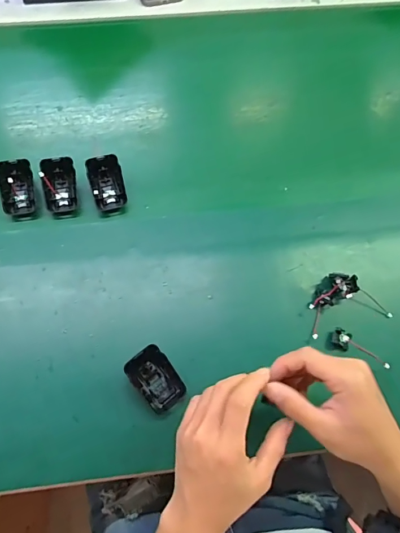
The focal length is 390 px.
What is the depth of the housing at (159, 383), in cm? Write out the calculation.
Edges: (136, 354), (176, 404)
Physical size ≈ 6.9 cm
Size in the image = √((176 − 136)² + (404 − 354)²) = 64 px
Depth = focal length × physical size ÷ size in the image = 390 × 6.9 ÷ 64 = 42.0 cm
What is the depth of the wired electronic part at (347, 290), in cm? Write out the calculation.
Edges: (310, 338), (392, 314)
Physical size ≈ 10.1 cm
Size in the image = √((392 − 310)² + (338 − 314)²) = 85 px
Depth = focal length × physical size ÷ size in the image = 390 × 10.1 ÷ 85 = 46.3 cm
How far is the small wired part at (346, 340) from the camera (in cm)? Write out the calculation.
Edges: (328, 341), (389, 363)
Physical size ≈ 7.5 cm
Size in the image = √((389 − 328)² + (363 − 341)²) = 65 px
Depth = focal length × physical size ÷ size in the image = 390 × 7.5 ÷ 65 = 45.0 cm
